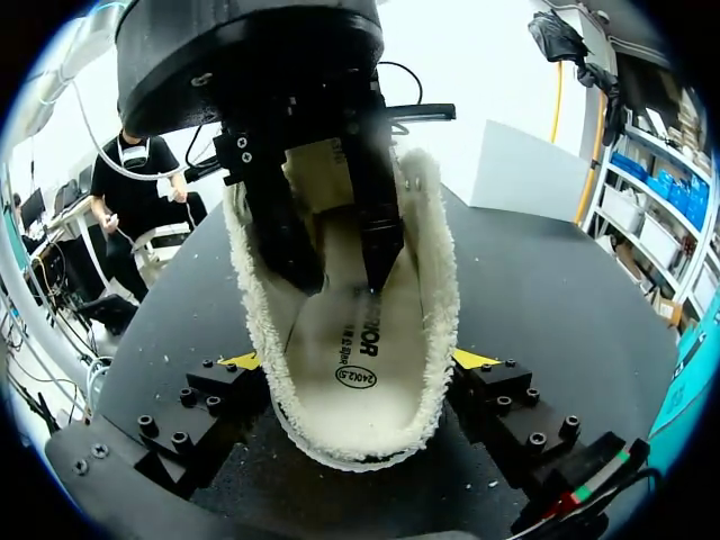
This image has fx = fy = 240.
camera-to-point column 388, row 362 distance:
10.0 centimetres
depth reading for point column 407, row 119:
8.8 centimetres
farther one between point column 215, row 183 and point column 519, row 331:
Point column 215, row 183
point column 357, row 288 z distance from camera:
13.6 centimetres
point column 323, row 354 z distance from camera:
10.6 centimetres
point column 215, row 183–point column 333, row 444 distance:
165.1 centimetres
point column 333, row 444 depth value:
6.8 centimetres
